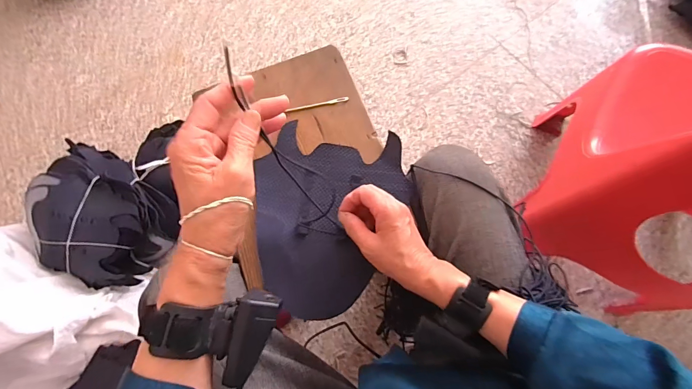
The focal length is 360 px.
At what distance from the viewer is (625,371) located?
27.9 cm

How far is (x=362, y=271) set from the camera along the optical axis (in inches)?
17.10

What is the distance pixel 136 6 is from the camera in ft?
3.545

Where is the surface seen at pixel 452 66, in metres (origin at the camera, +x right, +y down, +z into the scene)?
(0.293, -0.356, 0.987)

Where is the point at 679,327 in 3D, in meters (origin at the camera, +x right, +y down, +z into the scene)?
(0.730, 0.292, 0.781)

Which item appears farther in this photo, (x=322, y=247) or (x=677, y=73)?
(x=677, y=73)

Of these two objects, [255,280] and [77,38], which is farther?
[77,38]

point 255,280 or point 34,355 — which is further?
point 34,355

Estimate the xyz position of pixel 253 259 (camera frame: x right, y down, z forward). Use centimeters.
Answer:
(-11.9, 8.4, 46.0)

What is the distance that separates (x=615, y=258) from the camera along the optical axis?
0.553 m

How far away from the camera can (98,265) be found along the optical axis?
0.697 meters

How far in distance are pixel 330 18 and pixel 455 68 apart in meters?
0.390

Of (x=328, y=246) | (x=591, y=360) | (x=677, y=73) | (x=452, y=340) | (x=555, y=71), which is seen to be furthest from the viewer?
(x=555, y=71)

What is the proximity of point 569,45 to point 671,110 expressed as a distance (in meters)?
0.482

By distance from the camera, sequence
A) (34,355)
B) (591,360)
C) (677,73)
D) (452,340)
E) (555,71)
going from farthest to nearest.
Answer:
(555,71)
(34,355)
(677,73)
(452,340)
(591,360)

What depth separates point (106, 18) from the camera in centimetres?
106.8

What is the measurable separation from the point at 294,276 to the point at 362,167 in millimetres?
167

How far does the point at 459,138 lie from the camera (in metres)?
0.927

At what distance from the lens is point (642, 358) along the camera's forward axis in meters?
0.279

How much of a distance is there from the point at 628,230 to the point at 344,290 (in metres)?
0.416

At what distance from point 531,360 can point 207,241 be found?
0.955ft

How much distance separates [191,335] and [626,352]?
1.106ft

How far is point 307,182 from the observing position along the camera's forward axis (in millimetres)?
474
